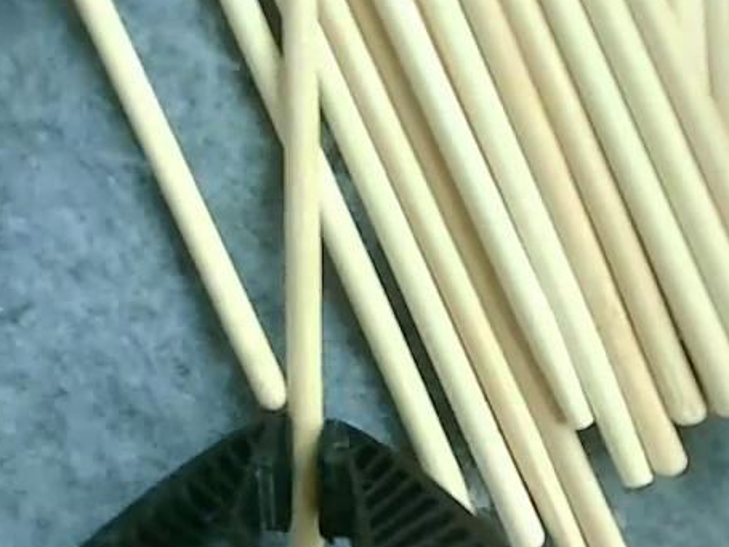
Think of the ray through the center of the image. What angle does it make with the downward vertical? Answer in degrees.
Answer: 1
